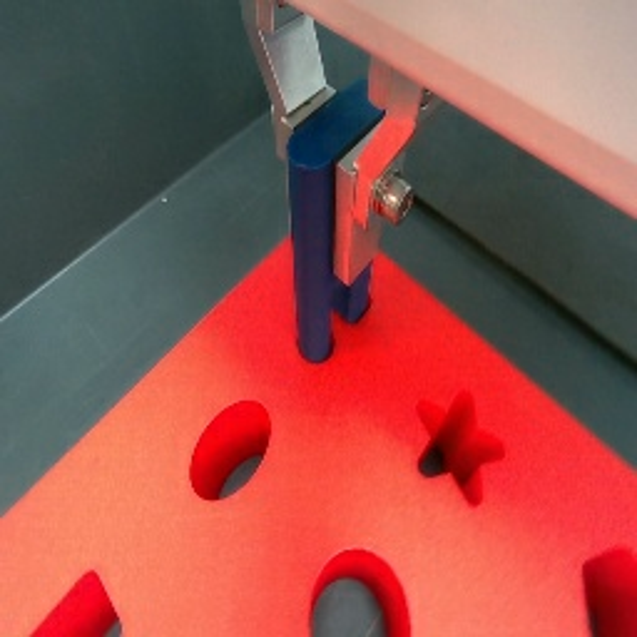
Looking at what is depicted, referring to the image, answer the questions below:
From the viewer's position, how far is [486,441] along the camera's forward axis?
0.166m

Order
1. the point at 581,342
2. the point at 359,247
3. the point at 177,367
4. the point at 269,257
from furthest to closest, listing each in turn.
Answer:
the point at 581,342 > the point at 269,257 > the point at 177,367 > the point at 359,247

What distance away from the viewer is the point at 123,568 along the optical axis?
0.141 meters

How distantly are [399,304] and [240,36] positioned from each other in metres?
0.224

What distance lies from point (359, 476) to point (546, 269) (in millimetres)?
176

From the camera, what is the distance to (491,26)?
64mm

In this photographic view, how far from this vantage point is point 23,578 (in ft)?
0.458

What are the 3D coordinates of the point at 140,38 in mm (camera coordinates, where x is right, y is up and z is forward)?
(-115, 141, 259)

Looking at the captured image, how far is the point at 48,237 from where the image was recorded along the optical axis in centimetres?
25.8

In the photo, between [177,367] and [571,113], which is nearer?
[571,113]

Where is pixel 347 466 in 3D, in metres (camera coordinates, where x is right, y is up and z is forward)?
(0.014, -0.045, 0.158)

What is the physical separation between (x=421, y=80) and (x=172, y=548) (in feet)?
0.463

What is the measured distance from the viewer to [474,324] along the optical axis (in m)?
0.248

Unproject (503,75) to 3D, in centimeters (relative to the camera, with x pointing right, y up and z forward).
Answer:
(3.2, 3.0, 6.4)

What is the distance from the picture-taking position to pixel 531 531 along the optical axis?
0.146 metres

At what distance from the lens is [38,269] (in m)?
0.259

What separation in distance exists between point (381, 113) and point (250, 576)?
128 mm

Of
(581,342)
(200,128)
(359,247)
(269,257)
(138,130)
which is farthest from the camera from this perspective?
(200,128)

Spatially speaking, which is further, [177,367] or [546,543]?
[177,367]

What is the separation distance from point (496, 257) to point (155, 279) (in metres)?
0.239

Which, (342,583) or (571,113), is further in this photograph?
(342,583)

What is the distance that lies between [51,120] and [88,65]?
0.114 feet

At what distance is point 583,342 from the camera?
0.796 feet
